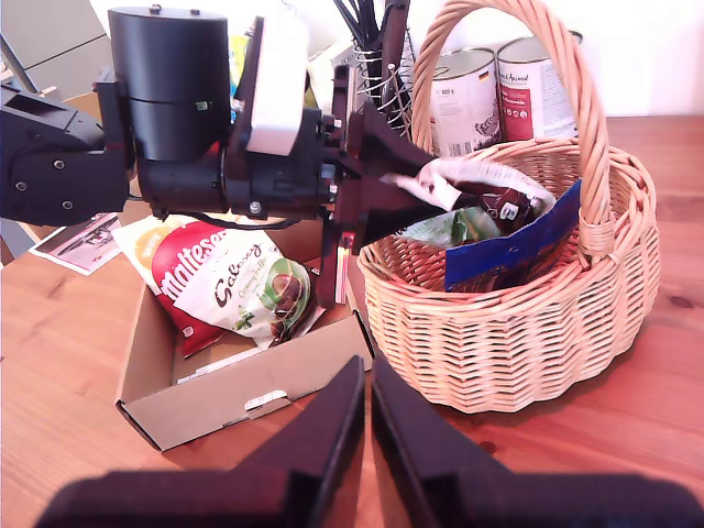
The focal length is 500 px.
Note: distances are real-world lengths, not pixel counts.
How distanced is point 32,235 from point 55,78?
890mm

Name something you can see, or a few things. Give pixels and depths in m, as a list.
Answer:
- cream bag [484,173]: 0.309 m
- dark blue bag [512,248]: 0.302 m

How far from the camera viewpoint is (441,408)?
14.93 inches

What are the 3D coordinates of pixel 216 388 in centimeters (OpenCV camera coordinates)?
(-11.1, 9.5, 38.7)

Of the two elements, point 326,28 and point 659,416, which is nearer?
point 659,416

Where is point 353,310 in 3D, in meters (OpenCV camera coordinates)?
(-0.005, 0.034, 0.391)

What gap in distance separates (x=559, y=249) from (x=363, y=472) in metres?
0.206

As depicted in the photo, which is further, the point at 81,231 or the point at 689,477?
the point at 81,231

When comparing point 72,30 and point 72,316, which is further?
point 72,30

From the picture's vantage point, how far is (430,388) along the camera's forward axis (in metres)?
0.363

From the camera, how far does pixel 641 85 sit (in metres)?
0.623

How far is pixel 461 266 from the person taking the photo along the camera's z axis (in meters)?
0.301

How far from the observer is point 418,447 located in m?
0.085

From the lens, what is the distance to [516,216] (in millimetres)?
323

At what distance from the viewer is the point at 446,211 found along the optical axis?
31.3cm

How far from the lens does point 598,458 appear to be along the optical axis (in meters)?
0.319

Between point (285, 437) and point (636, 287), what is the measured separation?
30.3cm

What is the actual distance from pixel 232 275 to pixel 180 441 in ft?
0.525
